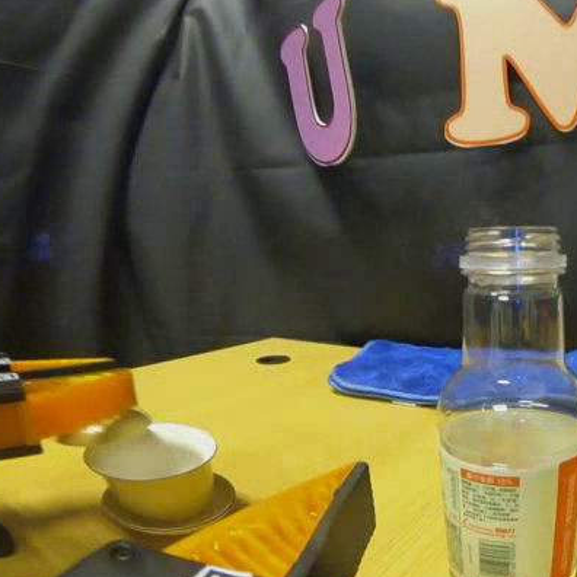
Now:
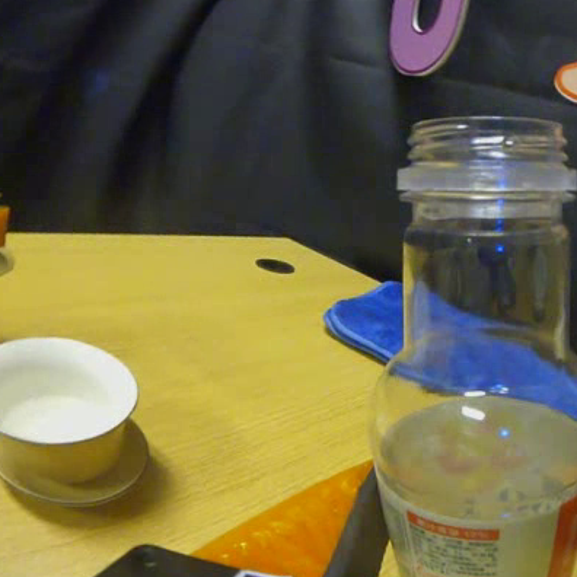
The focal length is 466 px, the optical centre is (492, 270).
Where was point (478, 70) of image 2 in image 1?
[381, 144]
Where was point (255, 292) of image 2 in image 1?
[265, 381]
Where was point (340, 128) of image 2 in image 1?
[284, 226]
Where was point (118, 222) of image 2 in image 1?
[121, 358]
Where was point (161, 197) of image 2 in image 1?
[150, 329]
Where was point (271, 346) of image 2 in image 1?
[294, 410]
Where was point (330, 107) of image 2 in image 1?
[269, 209]
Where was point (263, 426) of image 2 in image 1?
[308, 460]
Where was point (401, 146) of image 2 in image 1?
[341, 225]
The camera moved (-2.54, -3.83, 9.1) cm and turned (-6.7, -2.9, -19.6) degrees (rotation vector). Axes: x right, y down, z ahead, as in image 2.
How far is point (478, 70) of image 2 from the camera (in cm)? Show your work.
Match in image 1: (381, 144)
Lens distortion: too large to triangulate
Estimated depth: about 58.5 cm
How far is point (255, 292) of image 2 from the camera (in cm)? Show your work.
Match in image 1: (265, 381)
Lens distortion: too large to triangulate
Estimated depth: about 52.6 cm
